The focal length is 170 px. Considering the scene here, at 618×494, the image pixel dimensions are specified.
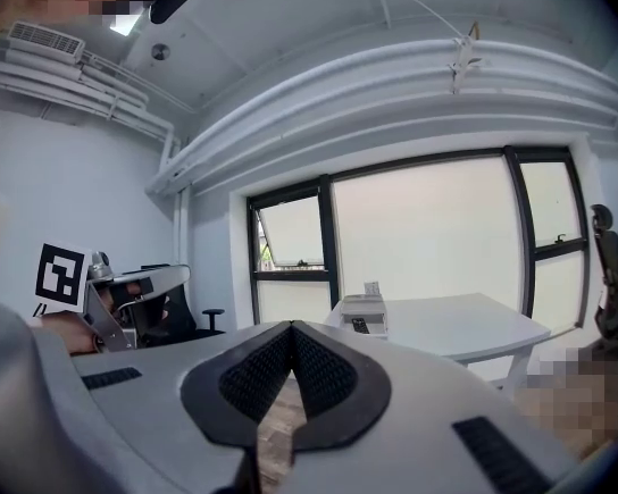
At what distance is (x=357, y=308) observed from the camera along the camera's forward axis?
0.714 m

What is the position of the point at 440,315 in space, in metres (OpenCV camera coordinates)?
(0.595, 0.310, 0.659)

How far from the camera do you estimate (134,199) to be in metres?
1.390

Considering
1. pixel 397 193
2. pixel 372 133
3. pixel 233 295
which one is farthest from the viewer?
pixel 233 295

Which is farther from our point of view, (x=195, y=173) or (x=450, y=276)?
(x=195, y=173)

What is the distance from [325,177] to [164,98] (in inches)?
93.71

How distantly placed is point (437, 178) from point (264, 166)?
145.3 cm

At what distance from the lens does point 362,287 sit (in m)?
1.387

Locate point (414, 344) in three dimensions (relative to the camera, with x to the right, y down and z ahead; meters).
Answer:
(0.348, 0.320, 0.483)

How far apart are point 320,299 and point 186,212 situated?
1.713 metres

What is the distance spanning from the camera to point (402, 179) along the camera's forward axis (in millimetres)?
1249

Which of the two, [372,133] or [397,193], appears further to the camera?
[397,193]

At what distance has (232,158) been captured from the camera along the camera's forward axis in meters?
1.242

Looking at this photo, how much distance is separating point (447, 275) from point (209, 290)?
2.203 meters

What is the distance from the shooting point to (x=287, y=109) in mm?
904

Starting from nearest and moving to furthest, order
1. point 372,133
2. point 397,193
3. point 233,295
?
point 372,133
point 397,193
point 233,295

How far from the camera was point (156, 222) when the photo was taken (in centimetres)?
164.9

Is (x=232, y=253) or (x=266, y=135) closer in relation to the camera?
(x=266, y=135)

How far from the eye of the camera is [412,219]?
1226mm

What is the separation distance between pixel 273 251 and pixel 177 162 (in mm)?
1304

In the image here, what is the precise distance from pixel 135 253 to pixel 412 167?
9.563 feet

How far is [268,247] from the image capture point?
190.5 centimetres

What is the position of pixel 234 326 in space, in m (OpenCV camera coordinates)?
(-0.712, 0.786, 1.502)
